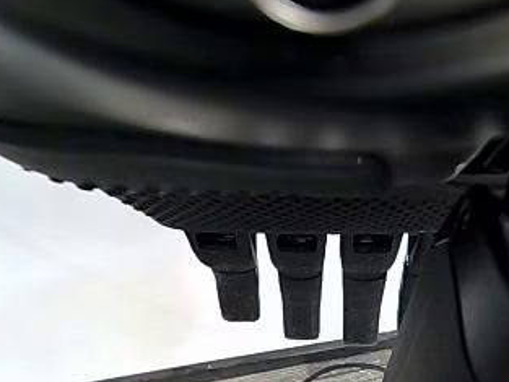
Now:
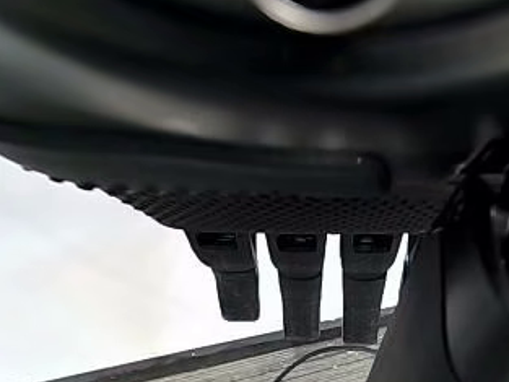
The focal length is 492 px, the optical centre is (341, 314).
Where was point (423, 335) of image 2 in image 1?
on the gripper
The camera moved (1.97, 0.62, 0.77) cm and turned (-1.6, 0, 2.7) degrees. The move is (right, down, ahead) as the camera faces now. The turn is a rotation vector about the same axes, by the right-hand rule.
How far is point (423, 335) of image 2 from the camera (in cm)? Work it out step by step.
Match in image 1: it moves with the camera, so can't triangulate
Depth by eye ≈ 6.6 cm
